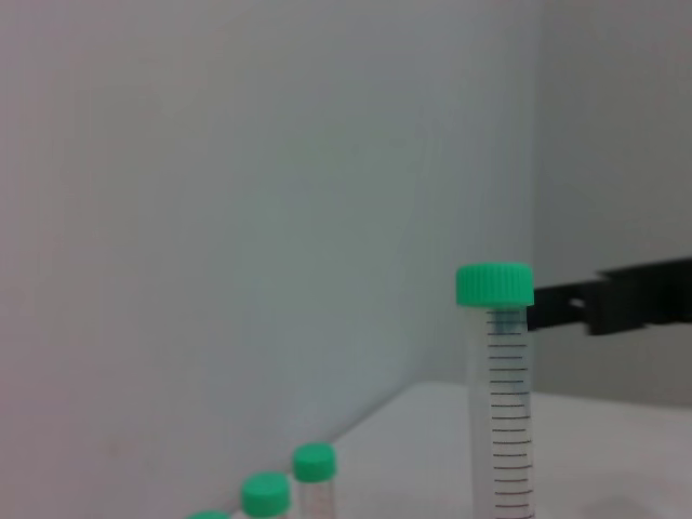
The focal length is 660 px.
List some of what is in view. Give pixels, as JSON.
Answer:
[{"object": "round green cap", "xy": [495, 283]}]

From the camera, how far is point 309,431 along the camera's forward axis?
0.55 metres
